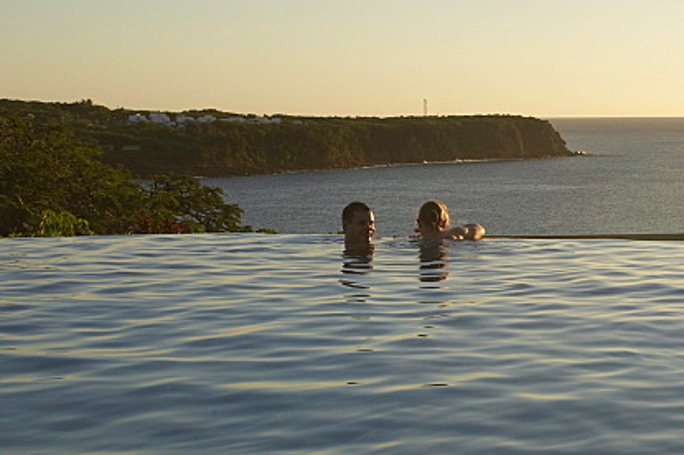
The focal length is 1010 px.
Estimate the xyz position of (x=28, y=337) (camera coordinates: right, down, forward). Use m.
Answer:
(-3.05, 1.09, 10.74)

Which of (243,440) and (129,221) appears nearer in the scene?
(243,440)

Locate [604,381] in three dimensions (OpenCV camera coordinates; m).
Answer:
(2.09, 1.24, 7.85)

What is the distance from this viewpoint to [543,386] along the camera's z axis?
7.82 metres

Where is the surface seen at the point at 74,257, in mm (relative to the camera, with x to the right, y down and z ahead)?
(-4405, 520, 18113)

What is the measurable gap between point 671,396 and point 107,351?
5.25 metres

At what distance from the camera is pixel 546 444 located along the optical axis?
629cm

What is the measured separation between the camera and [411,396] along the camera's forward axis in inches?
303

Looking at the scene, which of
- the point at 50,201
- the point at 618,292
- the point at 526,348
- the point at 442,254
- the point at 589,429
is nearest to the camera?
the point at 589,429

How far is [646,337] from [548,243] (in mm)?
9234

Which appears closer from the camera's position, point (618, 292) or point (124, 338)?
point (124, 338)

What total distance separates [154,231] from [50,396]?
2307 centimetres

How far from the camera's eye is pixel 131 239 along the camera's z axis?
69.7 feet

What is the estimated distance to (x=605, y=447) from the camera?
6.11 meters

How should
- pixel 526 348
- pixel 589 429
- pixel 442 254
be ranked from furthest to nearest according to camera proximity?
pixel 442 254 > pixel 526 348 > pixel 589 429

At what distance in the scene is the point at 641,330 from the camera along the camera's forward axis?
1000 cm

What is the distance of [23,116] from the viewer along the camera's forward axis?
36700 mm

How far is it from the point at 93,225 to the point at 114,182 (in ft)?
16.8

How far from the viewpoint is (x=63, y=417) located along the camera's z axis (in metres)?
7.52

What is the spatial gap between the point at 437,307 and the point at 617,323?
92.8 inches

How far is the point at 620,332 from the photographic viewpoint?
32.7 ft

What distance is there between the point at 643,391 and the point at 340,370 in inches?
103
